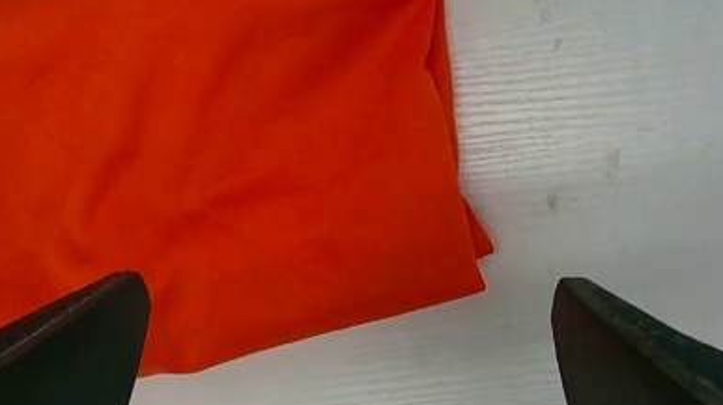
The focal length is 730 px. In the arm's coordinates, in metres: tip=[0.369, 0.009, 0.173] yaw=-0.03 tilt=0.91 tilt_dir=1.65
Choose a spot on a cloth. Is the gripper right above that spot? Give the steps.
Cloth: pixel (182, 83)
Where the gripper would land: (407, 259)
Gap right in the picture: about -0.089 m
Gap up in the picture: about 0.067 m
Picture right, in the arm's axes = (cos(yaw), sin(yaw)) = (cos(-0.03), sin(-0.03)) = (1.000, -0.030)
Picture up, in the arm's axes = (-sin(yaw), cos(yaw)) = (0.030, 1.000)
Move = gap right * picture right + gap up * picture up = -0.089 * (1.000, -0.030) + 0.067 * (0.030, 1.000) = (-0.087, 0.070) m
Goal = tip + move = (0.369, 0.009) + (-0.087, 0.070) = (0.282, 0.079) m
Distance to move = sqrt((-0.087)^2 + 0.070^2) = 0.112 m
Lined up (within 0.02 m)? 0.112 >= 0.02, so no
